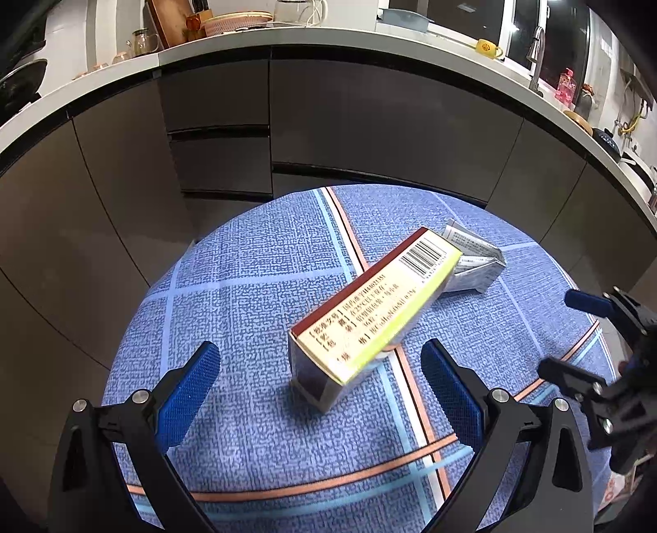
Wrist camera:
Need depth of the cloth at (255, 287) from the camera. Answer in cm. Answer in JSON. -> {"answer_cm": 19.1}
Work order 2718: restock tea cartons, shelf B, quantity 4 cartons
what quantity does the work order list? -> 4 cartons
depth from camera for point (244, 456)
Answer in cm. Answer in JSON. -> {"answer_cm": 11.4}
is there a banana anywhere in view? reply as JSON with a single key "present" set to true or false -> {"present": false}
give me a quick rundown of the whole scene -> A round table with a blue patterned cover holds a carton with a barcode and a crumpled silvery-white packet behind it. Black gripper jaws with blue pads reach in from the bottom and right. Dark grey curved cabinets with a light countertop run behind the table, with a yellow mug and other kitchenware on top.
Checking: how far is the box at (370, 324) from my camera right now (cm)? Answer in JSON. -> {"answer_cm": 9.6}
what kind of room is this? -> A kitchen
